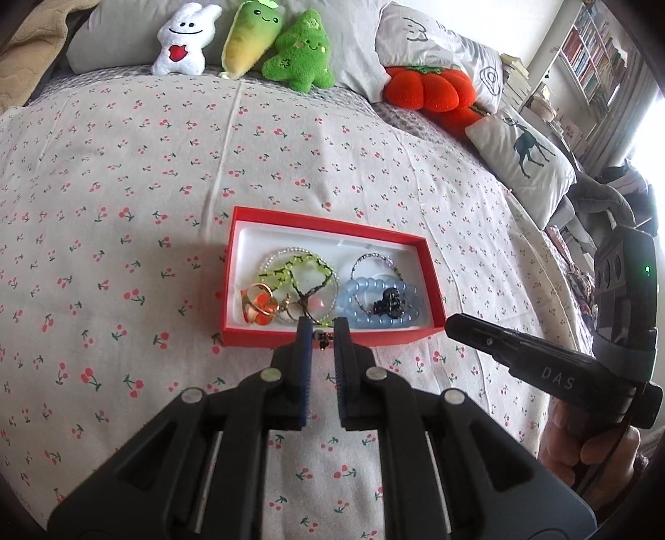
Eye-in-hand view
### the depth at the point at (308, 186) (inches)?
11.5

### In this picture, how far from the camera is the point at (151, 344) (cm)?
14.8

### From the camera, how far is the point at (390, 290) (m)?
0.195

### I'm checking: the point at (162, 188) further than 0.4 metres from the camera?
no

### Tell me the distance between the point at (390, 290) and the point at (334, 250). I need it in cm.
5.6

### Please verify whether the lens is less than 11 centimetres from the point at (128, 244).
no

